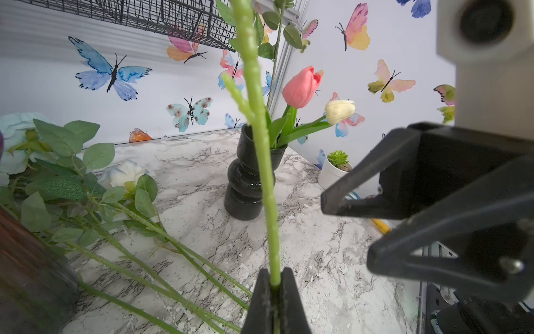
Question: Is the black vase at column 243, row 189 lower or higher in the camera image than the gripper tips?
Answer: higher

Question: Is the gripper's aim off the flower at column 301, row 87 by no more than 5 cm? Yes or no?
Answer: no

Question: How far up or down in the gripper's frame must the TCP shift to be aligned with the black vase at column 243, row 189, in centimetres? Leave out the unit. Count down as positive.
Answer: 10.8

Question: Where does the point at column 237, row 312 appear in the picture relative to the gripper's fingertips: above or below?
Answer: below

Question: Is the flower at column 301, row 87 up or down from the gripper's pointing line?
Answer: up

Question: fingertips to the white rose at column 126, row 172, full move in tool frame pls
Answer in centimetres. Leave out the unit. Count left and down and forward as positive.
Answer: [25.9, 6.8, 24.0]

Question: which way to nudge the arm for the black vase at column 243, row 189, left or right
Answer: left

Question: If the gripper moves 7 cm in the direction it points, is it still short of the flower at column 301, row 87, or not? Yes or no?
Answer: yes

